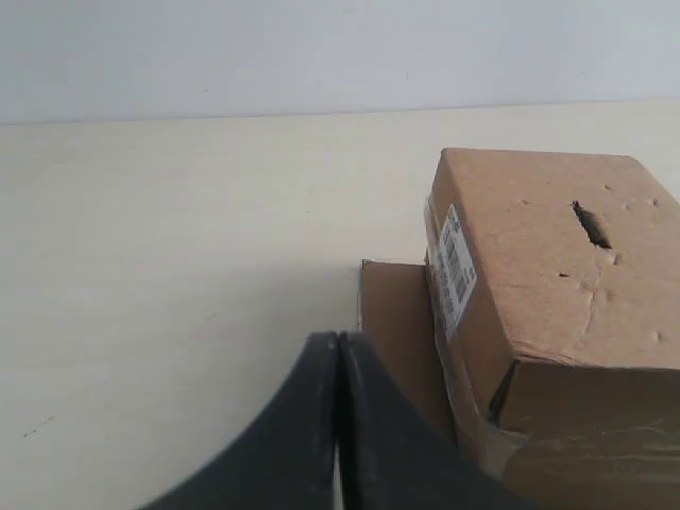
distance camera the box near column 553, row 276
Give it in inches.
9.9 inches.

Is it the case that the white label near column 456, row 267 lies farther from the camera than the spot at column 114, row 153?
No.

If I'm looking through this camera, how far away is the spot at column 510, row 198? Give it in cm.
30.8 centimetres.

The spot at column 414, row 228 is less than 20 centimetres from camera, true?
No.

